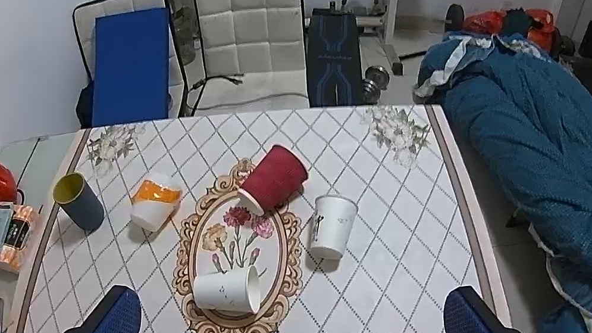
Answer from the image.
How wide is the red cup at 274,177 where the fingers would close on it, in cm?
It's about 8.3 cm across.

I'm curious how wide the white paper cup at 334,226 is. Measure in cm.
Around 6.3 cm, I'd say.

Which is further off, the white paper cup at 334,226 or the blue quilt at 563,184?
The blue quilt.

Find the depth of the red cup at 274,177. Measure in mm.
I'd say 634 mm.

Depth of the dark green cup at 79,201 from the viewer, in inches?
About 23.1 in from the camera.

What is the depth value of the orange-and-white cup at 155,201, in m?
It's about 0.621 m away.

